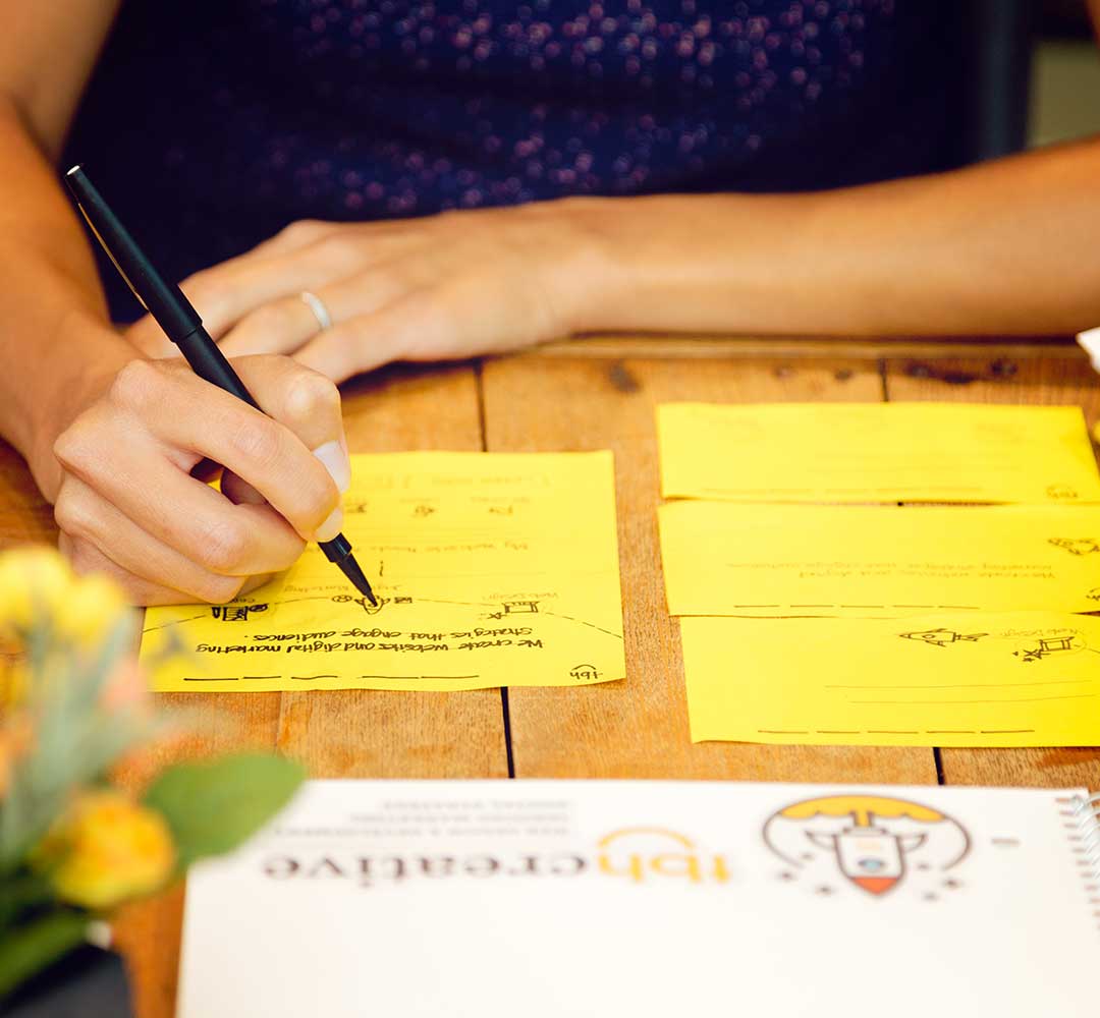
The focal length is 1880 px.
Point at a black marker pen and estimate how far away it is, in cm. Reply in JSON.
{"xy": [180, 328], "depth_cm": 48.9}
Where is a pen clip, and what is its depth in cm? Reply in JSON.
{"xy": [110, 256], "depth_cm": 49.0}
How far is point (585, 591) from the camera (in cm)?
51.2
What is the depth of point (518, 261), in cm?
61.4
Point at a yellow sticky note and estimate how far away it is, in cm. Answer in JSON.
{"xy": [431, 583], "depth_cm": 51.3}
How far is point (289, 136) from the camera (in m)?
0.713
